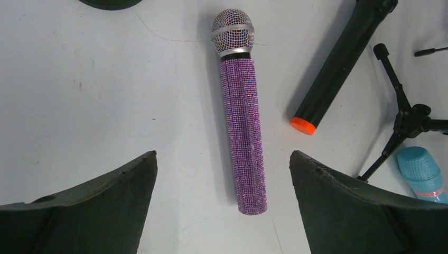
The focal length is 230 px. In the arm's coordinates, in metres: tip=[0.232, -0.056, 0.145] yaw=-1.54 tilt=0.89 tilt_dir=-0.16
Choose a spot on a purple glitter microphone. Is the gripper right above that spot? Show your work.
Purple glitter microphone: pixel (232, 28)
Spot straight below the gripper: (199, 142)
Gap right in the image ≈ 0.031 m
Gap up in the image ≈ 0.124 m
Image right, in the arm's axes = (cos(yaw), sin(yaw)) = (cos(-1.54), sin(-1.54)) = (0.031, -1.000)
Image up, in the arm's axes = (-sin(yaw), cos(yaw)) = (1.000, 0.031)
Move = gap right × image right + gap up × image up = 0.031 × (0.031, -1.000) + 0.124 × (1.000, 0.031) = (0.125, -0.027) m
Goal = tip + move = (0.232, -0.056) + (0.125, -0.027) = (0.357, -0.083) m
Length of the move = √(0.125² + (-0.027)²) = 0.128 m
Lined up (within 0.02 m)? 0.128 ≥ 0.02, so no
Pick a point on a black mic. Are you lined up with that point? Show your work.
Black mic: pixel (321, 98)
Spot straight below the gripper: (199, 142)
Gap right in the image ≈ 0.153 m
Gap up in the image ≈ 0.055 m
Image right, in the arm's axes = (cos(yaw), sin(yaw)) = (cos(-1.54), sin(-1.54)) = (0.031, -1.000)
Image up, in the arm's axes = (-sin(yaw), cos(yaw)) = (1.000, 0.031)
Move = gap right × image right + gap up × image up = 0.153 × (0.031, -1.000) + 0.055 × (1.000, 0.031) = (0.060, -0.151) m
Goal = tip + move = (0.232, -0.056) + (0.060, -0.151) = (0.292, -0.207) m
Length of the move = √(0.060² + (-0.151)²) = 0.162 m
Lined up (within 0.02 m)? 0.162 ≥ 0.02, so no
